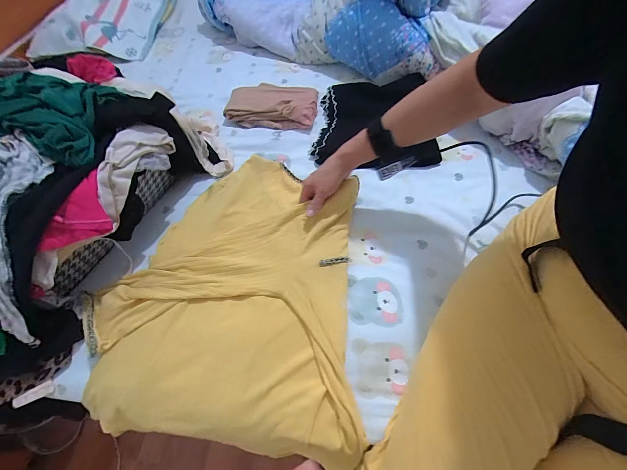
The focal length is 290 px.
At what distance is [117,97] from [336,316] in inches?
22.40

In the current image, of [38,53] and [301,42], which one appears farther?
[38,53]

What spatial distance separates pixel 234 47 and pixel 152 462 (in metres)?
1.341

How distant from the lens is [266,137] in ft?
2.530

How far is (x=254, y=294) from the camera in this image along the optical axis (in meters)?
0.506

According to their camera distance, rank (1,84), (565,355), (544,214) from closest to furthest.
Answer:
(565,355) → (544,214) → (1,84)

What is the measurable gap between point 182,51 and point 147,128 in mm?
727

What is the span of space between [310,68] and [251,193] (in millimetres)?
567

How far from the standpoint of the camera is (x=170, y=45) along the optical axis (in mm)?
1118

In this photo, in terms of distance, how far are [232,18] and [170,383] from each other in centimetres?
113.4

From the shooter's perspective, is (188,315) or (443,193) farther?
(443,193)

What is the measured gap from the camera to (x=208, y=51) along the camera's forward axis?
1060mm

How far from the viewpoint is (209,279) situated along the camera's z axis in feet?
1.710

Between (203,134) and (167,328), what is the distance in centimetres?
50.4

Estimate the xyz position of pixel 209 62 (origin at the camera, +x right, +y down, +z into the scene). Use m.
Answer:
(-0.365, -0.603, 1.014)

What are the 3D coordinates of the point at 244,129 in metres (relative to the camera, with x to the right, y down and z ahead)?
(-0.193, -0.291, 0.804)

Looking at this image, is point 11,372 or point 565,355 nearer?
point 565,355

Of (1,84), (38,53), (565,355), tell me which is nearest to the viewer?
(565,355)

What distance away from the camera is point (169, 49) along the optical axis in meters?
1.097

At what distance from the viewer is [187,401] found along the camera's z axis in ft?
1.500

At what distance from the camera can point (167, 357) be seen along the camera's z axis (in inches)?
18.86

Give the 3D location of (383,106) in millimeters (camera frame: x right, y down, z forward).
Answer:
(178, -327, 753)

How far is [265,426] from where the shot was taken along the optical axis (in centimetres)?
43.9
